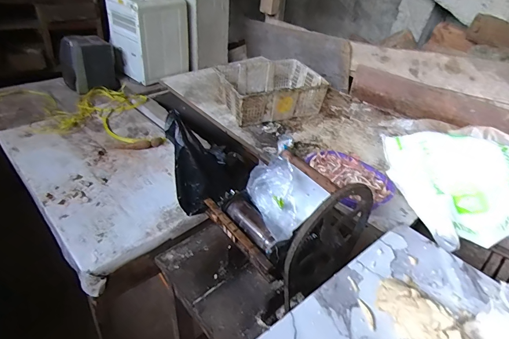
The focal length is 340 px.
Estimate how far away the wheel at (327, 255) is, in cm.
72.0
